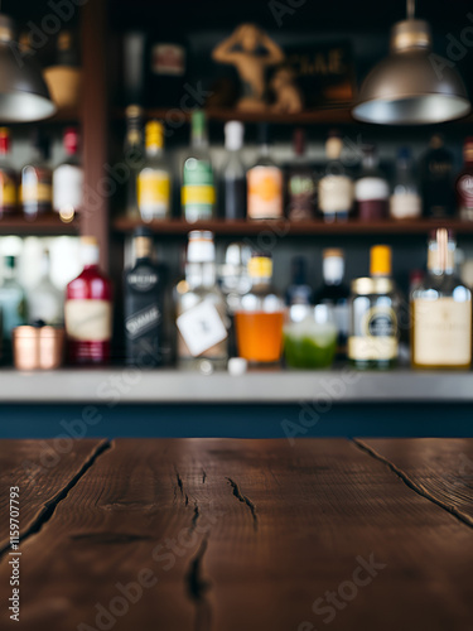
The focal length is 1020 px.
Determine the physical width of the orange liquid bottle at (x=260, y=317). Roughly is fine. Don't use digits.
Ten centimetres.
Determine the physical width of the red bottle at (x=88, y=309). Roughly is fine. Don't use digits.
Ten centimetres.
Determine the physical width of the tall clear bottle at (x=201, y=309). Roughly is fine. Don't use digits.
Ten centimetres.
